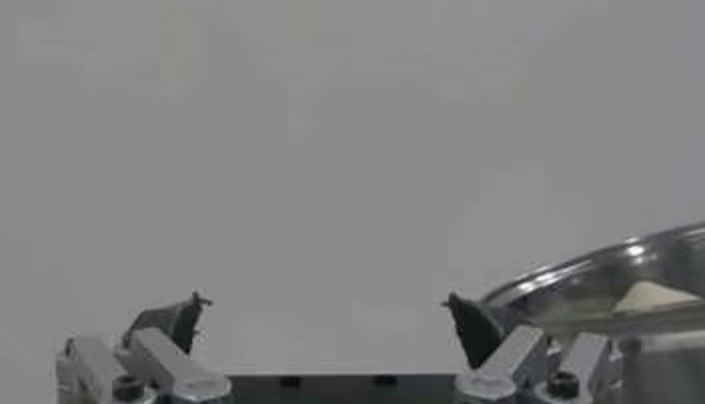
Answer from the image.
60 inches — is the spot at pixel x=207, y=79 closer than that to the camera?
Yes.
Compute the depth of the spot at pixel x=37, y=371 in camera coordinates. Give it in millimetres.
Around 629 millimetres.
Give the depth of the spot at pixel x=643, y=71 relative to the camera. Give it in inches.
Around 29.9 inches.
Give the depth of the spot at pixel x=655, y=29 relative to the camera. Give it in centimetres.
Around 76.4 centimetres.
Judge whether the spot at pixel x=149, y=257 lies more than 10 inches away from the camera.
Yes.
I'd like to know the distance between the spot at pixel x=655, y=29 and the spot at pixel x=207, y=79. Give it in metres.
Around 0.506 metres.
